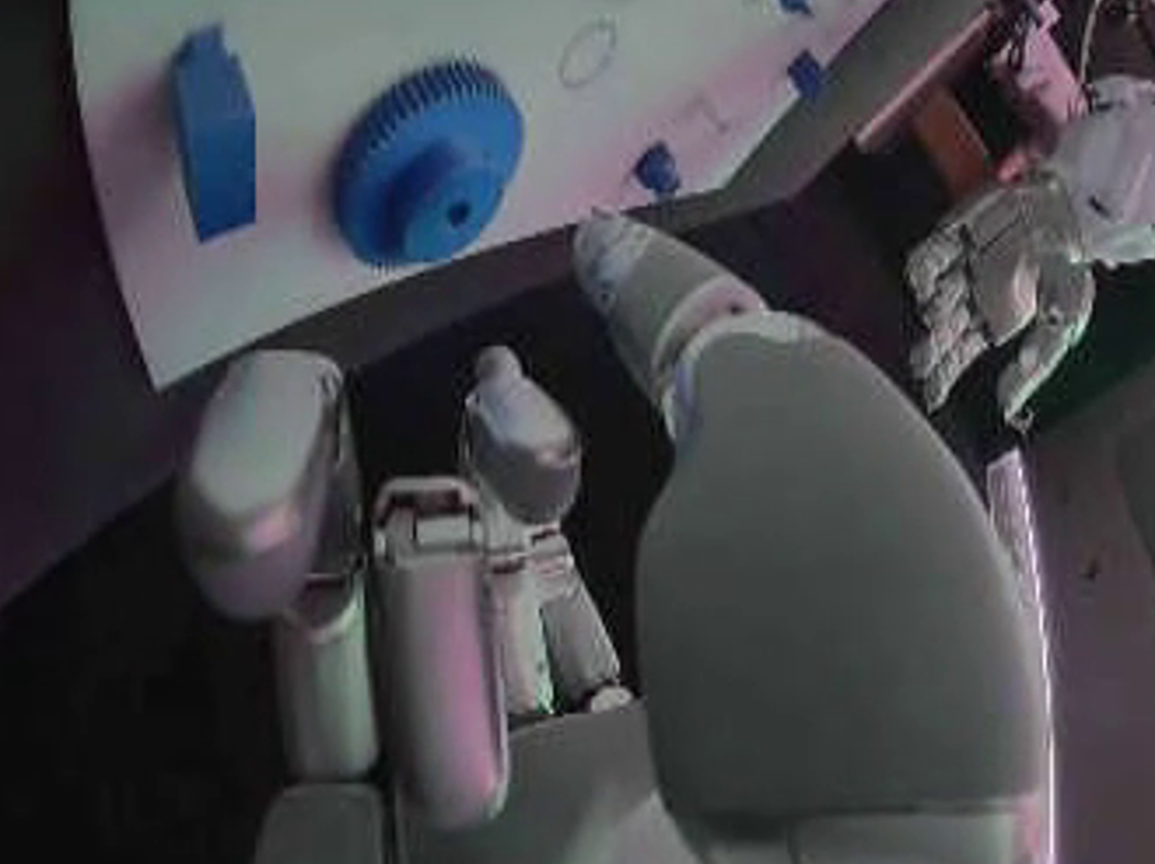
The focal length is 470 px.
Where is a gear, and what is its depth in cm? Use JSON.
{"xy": [432, 166], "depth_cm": 11.3}
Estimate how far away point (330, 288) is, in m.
0.139
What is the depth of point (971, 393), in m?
2.562
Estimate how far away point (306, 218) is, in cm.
10.7
